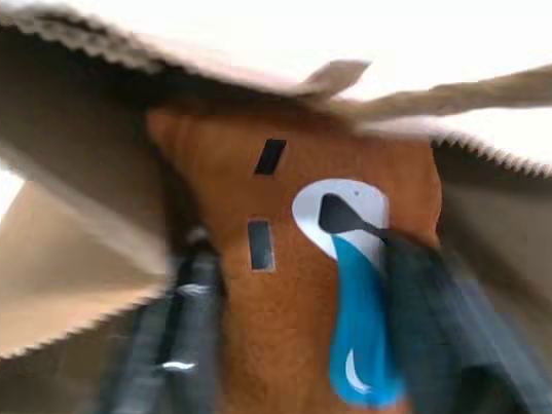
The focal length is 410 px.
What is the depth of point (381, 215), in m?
0.094
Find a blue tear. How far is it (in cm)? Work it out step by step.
Position in the image: (365, 377)
Endpoints: (335, 236), (372, 407)
Span in pixels = √((372 - 335)² + (407 - 236)²) = 175 px
Real span ≈ 3.6 cm
Depth = focal length × real span / span in pixels = 410 × 3.6 / 175 = 8.4 cm
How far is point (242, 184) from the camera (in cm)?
9.2
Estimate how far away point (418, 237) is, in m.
0.095
